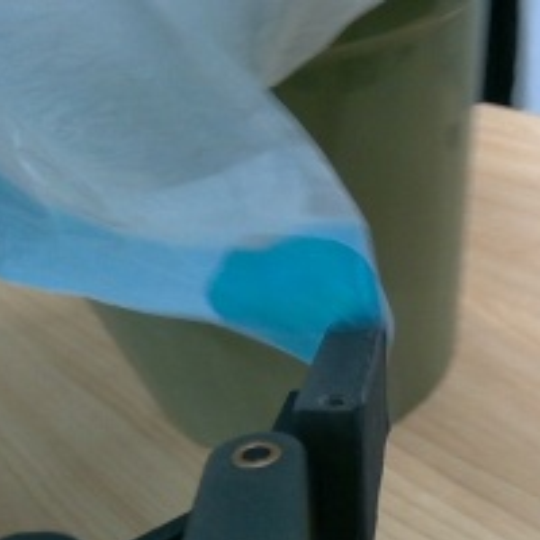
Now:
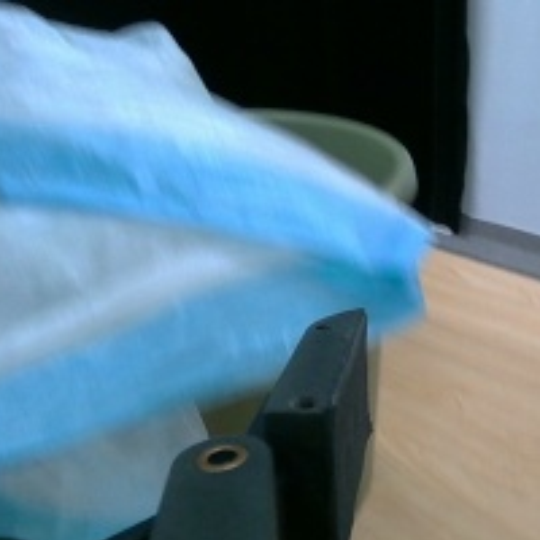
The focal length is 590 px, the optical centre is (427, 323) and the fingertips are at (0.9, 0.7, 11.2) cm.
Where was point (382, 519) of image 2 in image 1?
[472, 383]
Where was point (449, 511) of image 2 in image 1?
out of view
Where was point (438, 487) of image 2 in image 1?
[536, 347]
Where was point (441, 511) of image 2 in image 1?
out of view
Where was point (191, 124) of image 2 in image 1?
out of view
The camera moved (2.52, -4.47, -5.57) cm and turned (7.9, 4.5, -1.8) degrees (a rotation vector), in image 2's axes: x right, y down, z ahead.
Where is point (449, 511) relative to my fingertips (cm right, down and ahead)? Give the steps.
Same point in image 1: out of view, so can't triangulate
Estimated depth ≈ 34.6 cm
Right of the camera = (x − centre x) × depth ÷ focal length = (449 − 427) × 34.6 ÷ 590 = 1.3 cm
Down from the camera = (y − centre y) × depth ÷ focal length = (511 − 323) × 34.6 ÷ 590 = 11.0 cm
From the fingertips = (right, down, depth) − fingertips = (1.3, 11.0, 34.6) − (0.9, 0.7, 11.2) = (0.4, 10.3, 23.4) cm
Between the fingers? no
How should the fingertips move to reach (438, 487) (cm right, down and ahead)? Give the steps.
Same point in image 1: (536, 347)
Lens distortion: small
With the camera's turn undone = (536, 347) rotated by (-7.9, -4.5, 1.8) degrees = (488, 431)
Shift in y = 431 − 487 = -56 px
Pixels from centre = 431 − 323 = 108 px
Depth = (focal length × move down − pixels from centre × move ahead) ÷ shift = (590 × (-4.47) − 108 × (-5.57)) ÷ (-56) = (-2637.3 − (-601.56)) ÷ (-56) = -2035.74 ÷ (-56) = 36.4 cm
Right of the camera = (x − centre x) × depth ÷ focal length = (438 − 427) × 36.4 ÷ 590 = 0.7 cm
Down from the camera = (y − centre y) × depth ÷ focal length = (487 − 323) × 36.4 ÷ 590 = 10.1 cm
From the fingertips = (right, down, depth) − fingertips = (0.7, 10.1, 36.4) − (0.9, 0.7, 11.2) = (-0.2, 9.4, 25.2) cm
Between the fingers? no
